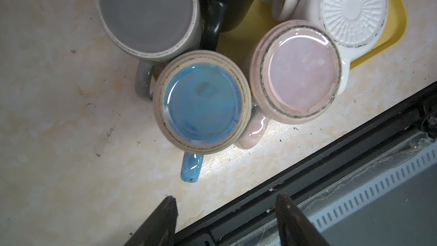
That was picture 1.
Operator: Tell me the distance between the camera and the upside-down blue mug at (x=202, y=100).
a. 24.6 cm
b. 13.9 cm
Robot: b
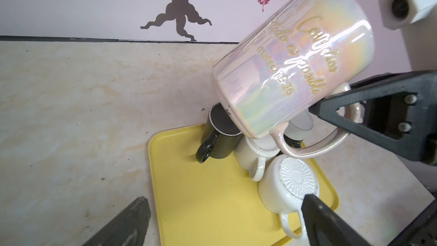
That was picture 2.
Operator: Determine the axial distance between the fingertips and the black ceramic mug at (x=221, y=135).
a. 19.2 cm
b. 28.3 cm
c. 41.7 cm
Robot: a
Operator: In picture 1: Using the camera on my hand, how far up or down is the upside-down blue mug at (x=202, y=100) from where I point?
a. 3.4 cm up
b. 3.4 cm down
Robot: a
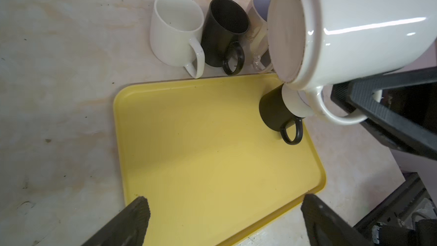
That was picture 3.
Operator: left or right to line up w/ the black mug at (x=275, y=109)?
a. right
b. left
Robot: a
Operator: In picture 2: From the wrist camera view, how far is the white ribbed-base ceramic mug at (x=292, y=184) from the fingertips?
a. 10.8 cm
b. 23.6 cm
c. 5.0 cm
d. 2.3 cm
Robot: b
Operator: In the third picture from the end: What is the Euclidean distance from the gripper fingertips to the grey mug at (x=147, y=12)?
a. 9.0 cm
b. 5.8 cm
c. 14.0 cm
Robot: c
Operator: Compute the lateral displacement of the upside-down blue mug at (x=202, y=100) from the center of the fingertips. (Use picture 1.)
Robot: 1.7 cm to the left.
